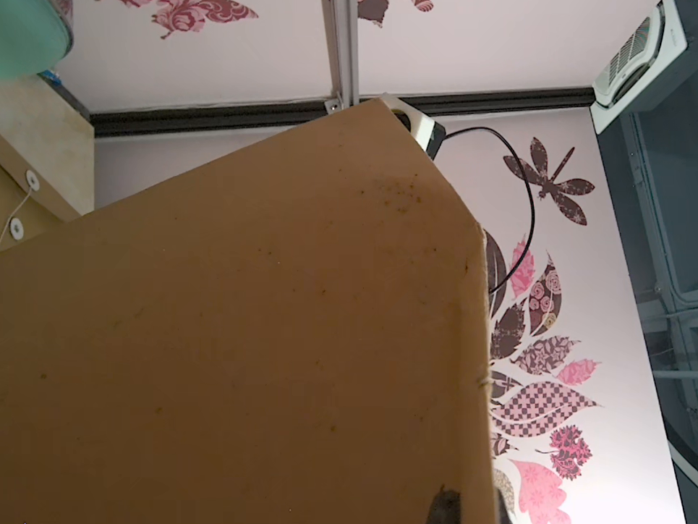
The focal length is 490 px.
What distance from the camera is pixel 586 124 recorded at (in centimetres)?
94.9

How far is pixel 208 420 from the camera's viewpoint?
0.445ft

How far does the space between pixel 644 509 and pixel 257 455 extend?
3.048 ft

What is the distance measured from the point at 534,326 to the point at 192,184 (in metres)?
0.78

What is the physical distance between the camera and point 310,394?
0.13 metres

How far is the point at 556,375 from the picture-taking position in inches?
32.99

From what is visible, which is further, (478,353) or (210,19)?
(210,19)

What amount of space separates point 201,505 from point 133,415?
0.117ft

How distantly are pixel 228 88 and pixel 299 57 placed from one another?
0.479 ft

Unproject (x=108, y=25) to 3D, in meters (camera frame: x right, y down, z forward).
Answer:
(-0.313, -0.303, 0.745)

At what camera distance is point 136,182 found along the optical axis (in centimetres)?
94.0

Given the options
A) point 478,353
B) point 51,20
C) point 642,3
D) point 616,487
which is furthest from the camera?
point 616,487

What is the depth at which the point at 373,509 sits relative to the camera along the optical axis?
0.10 m

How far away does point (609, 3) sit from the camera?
0.69 m

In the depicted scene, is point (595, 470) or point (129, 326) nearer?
point (129, 326)

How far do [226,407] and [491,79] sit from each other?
2.931 ft

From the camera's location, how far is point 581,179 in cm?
92.0

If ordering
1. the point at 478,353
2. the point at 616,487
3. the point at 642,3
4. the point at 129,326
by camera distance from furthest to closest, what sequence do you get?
the point at 616,487
the point at 642,3
the point at 129,326
the point at 478,353

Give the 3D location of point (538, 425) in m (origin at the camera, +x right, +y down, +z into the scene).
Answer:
(0.342, 0.274, 0.823)

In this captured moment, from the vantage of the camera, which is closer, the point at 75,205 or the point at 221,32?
the point at 221,32

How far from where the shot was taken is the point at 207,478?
0.13 metres

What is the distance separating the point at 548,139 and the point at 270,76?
548mm

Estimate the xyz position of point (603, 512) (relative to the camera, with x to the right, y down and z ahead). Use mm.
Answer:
(448, 413, 786)
